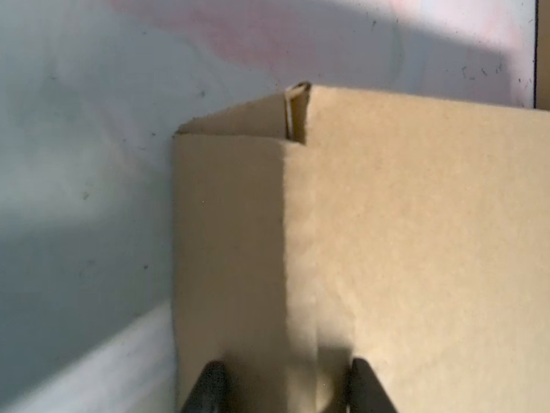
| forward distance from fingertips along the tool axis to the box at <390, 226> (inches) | 0.9 |
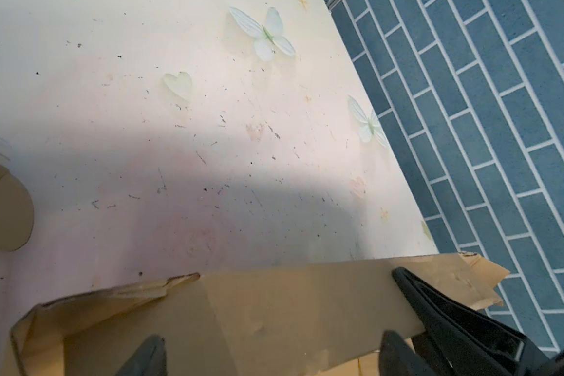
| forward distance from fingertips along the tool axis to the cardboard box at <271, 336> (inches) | 1.0 |
